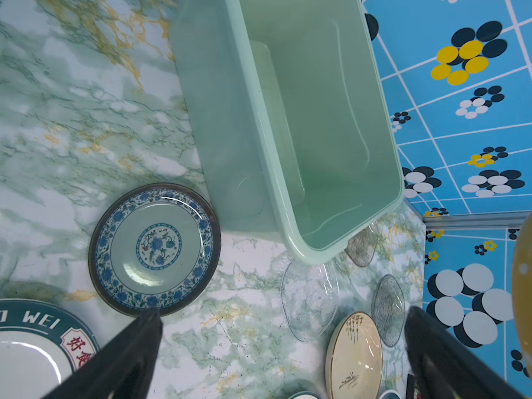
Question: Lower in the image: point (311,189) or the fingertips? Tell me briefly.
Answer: In the image, the fingertips appear lower than point (311,189).

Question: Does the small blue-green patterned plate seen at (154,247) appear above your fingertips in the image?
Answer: Yes.

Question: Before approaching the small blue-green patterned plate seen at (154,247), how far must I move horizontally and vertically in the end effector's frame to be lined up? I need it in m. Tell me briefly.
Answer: You'd move 0.159 meters to the left and 0.130 meters down.

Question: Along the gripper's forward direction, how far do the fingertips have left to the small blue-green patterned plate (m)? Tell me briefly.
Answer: Estimated 0.187 meters.

